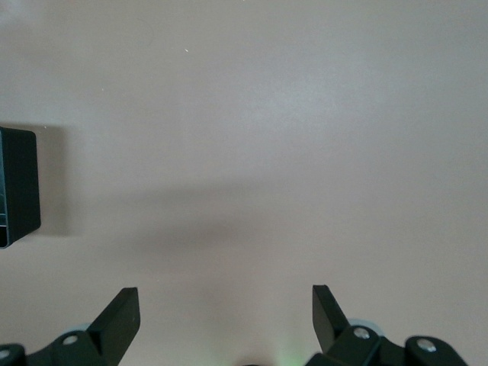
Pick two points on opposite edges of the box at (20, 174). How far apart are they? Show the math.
Real size ≈ 22.1 cm
Edge pixels: (20, 130), (20, 238)
Apparent size = 238 − 130 = 108 px
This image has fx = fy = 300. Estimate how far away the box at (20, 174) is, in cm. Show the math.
Distance = focal length × real size ÷ apparent size = 300 × 22.1 ÷ 108 = 61.4 cm
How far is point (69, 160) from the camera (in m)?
0.65
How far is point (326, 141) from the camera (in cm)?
62.2
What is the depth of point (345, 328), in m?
0.11
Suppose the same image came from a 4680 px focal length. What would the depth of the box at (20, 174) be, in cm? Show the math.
Distance = focal length × real size ÷ apparent size = 4680 × 22.1 ÷ 108 = 957.7 cm
